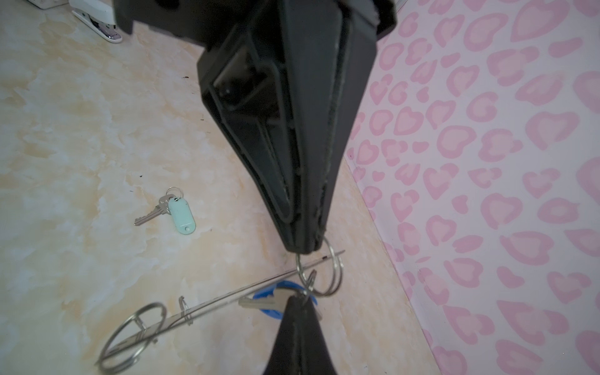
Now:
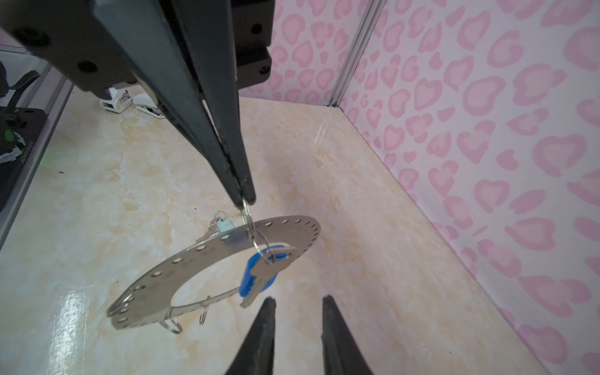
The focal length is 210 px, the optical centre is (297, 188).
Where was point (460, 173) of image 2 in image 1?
[419, 204]
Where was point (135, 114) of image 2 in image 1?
[70, 21]
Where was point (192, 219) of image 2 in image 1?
[134, 189]
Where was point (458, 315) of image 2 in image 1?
[395, 335]
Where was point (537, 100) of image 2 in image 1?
[496, 159]
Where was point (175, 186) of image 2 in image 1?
[117, 139]
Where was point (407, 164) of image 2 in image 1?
[374, 182]
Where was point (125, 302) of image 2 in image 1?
moved
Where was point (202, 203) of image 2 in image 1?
[153, 171]
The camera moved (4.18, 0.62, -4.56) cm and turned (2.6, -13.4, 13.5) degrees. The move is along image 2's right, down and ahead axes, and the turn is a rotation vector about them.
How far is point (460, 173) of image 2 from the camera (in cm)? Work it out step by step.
Match in image 1: (419, 204)
Lens distortion: small
Without the rotation = (419, 204) rotated by (-2.6, 13.4, -13.5) degrees = (498, 176)
Shift in x = 498 - 460 = 38 px
Pixels from centre = 498 - 297 = 201 px
Depth = (focal length * move right - pixels from centre * move ahead) / shift = (210 * 4.18 - 201 * (-4.56)) / 38 = (877.8 - (-916.56)) / 38 = 1794.36 / 38 = 47.2 cm
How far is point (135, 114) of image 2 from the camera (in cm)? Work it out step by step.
Match in image 1: (70, 21)
Lens distortion: small, but non-square pixels can throw off triangulation
Depth ≈ 43.4 cm
